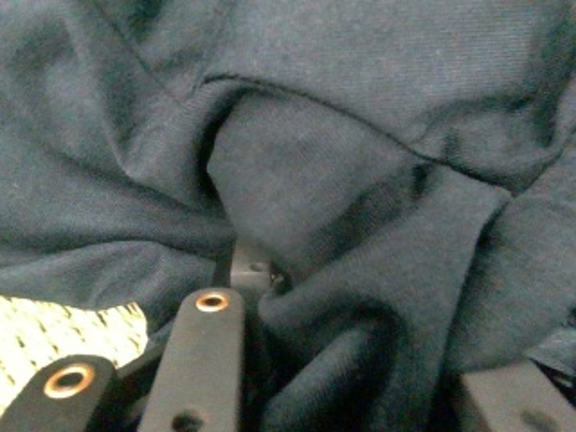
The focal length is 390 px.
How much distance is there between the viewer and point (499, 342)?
63mm

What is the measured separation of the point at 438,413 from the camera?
0.209 feet

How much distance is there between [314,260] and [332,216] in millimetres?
10

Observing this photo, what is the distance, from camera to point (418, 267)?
2.62 inches

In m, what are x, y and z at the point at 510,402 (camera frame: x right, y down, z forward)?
(0.032, 0.027, 0.057)

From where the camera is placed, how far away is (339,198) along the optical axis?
7.9cm

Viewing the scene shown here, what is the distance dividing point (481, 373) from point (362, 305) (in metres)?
0.02

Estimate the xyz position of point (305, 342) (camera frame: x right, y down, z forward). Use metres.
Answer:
(0.003, 0.024, 0.074)

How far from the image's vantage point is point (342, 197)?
0.259 feet

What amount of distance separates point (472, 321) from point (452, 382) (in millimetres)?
10

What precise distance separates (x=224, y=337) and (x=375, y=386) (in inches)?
1.06

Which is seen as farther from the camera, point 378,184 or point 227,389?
point 378,184

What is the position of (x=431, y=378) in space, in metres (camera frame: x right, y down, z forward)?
(0.022, 0.025, 0.062)

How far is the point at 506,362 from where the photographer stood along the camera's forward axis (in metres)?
0.06

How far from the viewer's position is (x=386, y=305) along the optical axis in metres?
0.07

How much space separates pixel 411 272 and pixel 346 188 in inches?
0.84

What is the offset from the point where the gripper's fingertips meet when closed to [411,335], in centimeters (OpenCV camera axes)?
(1.5, 1.2, -5.1)

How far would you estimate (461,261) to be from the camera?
6.6 centimetres

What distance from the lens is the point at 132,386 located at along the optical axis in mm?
67

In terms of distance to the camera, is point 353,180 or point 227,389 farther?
point 353,180

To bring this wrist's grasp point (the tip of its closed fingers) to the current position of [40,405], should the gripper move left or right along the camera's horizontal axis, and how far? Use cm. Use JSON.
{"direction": "left", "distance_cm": 4.1}

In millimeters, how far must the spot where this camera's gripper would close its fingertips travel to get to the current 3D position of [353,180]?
39
